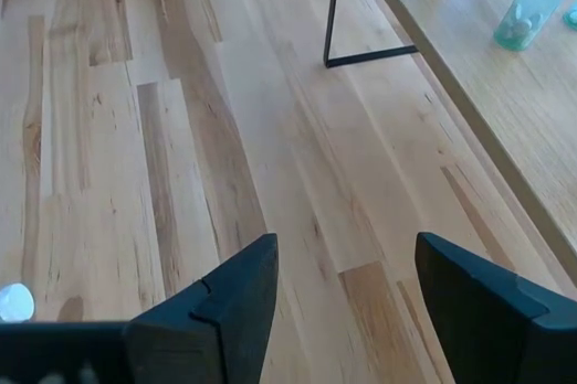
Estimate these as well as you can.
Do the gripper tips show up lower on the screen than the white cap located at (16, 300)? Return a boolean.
false
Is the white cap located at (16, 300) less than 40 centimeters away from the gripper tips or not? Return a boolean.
true
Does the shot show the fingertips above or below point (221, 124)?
below
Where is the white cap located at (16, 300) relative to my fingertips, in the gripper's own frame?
left 21.8 centimeters, down 10.3 centimeters and forward 10.3 centimeters
